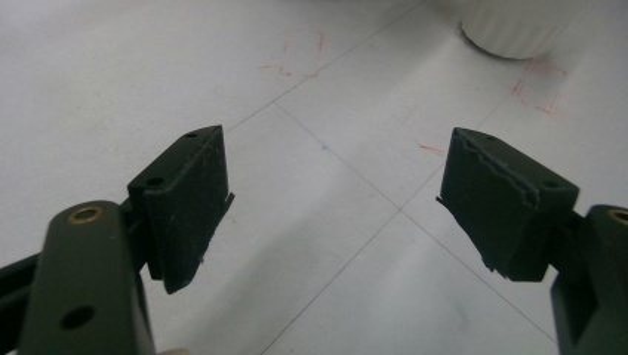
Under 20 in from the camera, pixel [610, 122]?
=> Yep
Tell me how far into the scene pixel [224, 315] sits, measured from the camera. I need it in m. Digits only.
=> 0.129
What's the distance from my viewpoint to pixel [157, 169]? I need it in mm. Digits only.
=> 81
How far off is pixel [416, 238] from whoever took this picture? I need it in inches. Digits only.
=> 5.9
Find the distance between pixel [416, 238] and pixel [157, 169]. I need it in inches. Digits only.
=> 4.5
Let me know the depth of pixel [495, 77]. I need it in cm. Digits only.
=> 20.5
